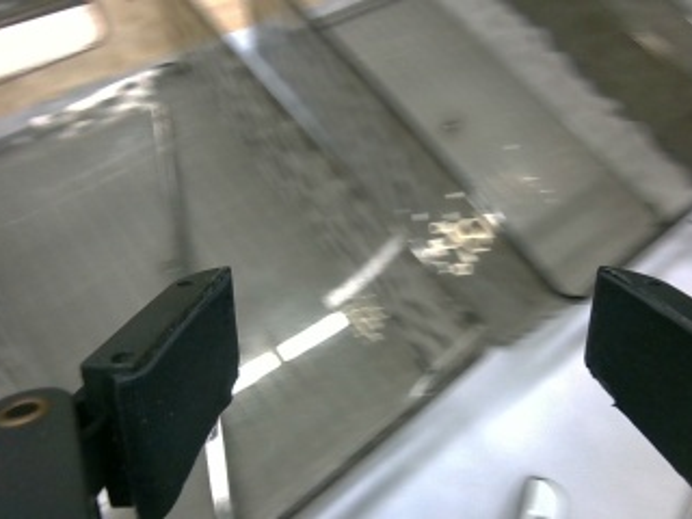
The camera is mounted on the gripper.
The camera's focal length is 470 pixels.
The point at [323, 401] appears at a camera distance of 22.3 cm.
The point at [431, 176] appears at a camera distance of 20.6 cm.
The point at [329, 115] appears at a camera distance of 26.4 cm.
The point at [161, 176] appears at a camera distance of 27.2 cm.
